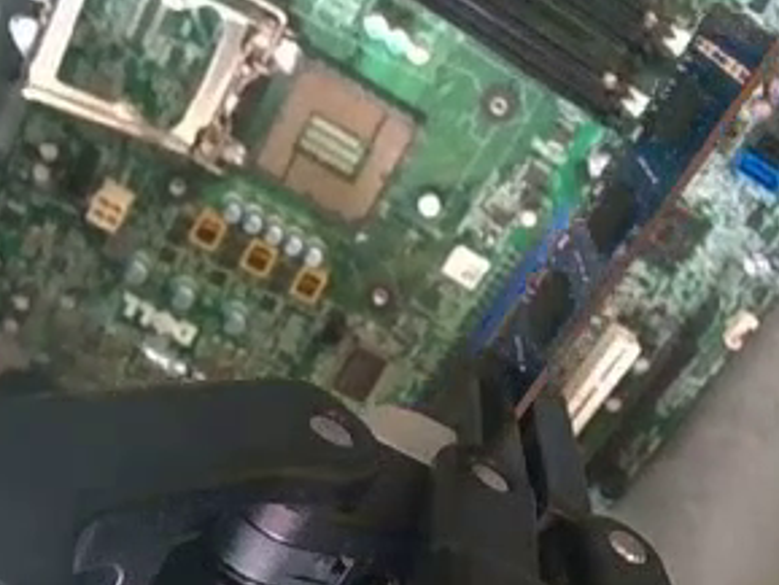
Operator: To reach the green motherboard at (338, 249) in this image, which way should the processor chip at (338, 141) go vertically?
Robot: Down.
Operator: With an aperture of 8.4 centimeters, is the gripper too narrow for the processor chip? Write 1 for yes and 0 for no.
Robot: 0
